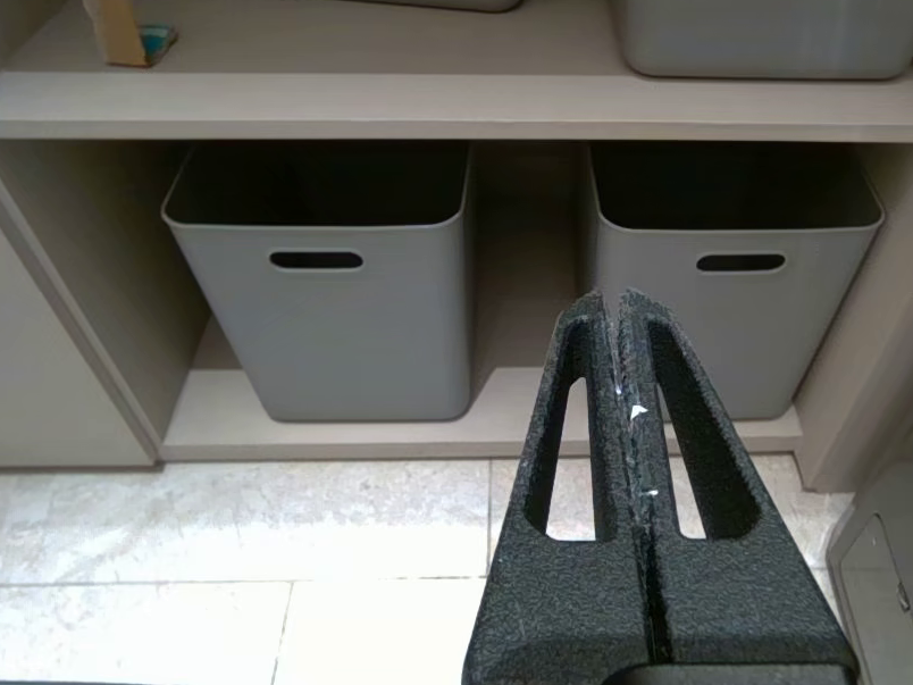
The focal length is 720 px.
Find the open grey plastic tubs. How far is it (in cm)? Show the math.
Position in the image: (323, 268)
Edge pixels: (198, 281), (468, 281)
Size in pixels = 468 - 198 = 270 px
True size ≈ 23.8 cm
Distance from the camera = focal length × true size / size in pixels = 720 × 23.8 / 270 = 63.5 cm
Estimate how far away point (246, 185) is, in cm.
74.5
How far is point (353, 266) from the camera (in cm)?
65.1
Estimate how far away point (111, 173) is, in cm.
66.1
